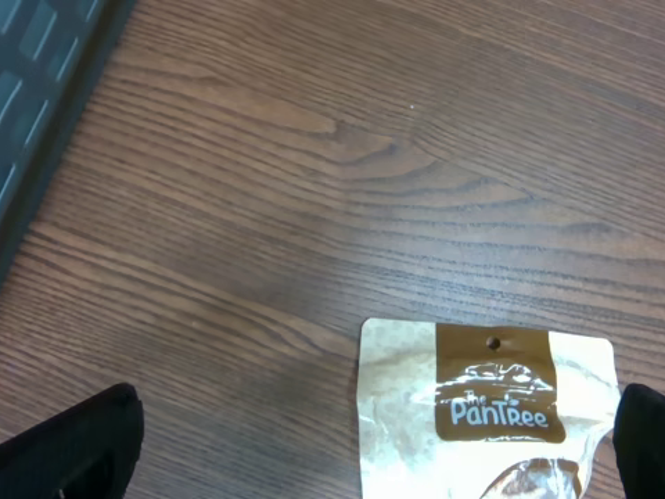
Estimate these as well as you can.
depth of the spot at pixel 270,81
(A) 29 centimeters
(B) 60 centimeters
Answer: A
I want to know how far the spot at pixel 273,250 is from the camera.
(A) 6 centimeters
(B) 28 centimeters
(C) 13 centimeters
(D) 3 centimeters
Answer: B
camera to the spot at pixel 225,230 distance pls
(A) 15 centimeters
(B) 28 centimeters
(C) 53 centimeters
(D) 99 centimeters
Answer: B
